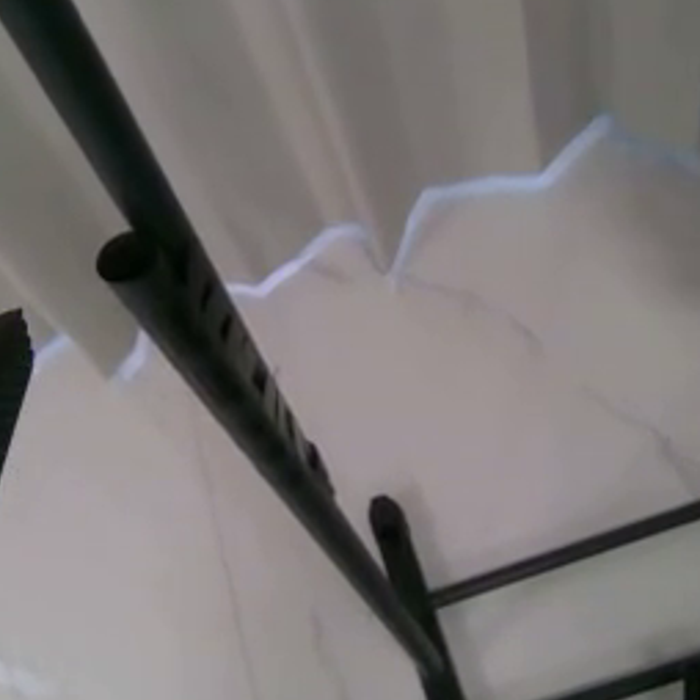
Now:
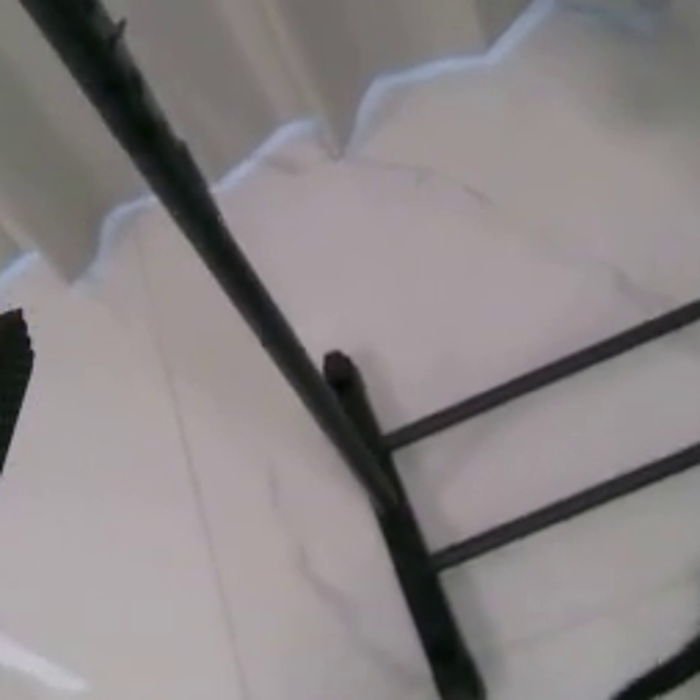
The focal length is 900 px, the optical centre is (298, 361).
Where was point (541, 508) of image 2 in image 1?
[583, 687]
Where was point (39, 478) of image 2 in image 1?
[76, 590]
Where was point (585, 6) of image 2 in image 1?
[642, 139]
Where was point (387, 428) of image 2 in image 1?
[433, 585]
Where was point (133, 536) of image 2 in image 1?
[173, 665]
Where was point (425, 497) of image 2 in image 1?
[469, 662]
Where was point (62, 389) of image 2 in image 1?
[98, 495]
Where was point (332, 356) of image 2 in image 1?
[379, 501]
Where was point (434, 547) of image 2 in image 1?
out of view
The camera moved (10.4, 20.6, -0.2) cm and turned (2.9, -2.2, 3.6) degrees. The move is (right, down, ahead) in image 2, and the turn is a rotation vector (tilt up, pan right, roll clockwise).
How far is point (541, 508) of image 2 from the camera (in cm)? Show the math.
Same point in image 1: (583, 687)
Lens distortion: small
Without the rotation = (583, 687) rotated by (-2.9, 2.2, -3.6) degrees = (650, 724)
Shift in y = 724 - 508 = 216 px
Pixels from centre = 724 - 361 = 363 px
Depth = (focal length * move down - pixels from centre * move ahead) / shift = (900 * 20.6 - 363 * (-0.2)) / 216 = (18540 - (-72.6)) / 216 = 18612.6 / 216 = 86.2 cm
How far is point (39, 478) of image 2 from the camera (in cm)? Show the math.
Same point in image 1: (76, 590)
Lens distortion: small
Without the rotation = (76, 590) rotated by (-2.9, 2.2, -3.6) degrees = (126, 650)
Shift in y = 650 - 478 = 172 px
Pixels from centre = 650 - 361 = 289 px
Depth = (focal length * move down - pixels from centre * move ahead) / shift = (900 * 20.6 - 289 * (-0.2)) / 172 = (18540 - (-57.8)) / 172 = 18597.8 / 172 = 108.1 cm
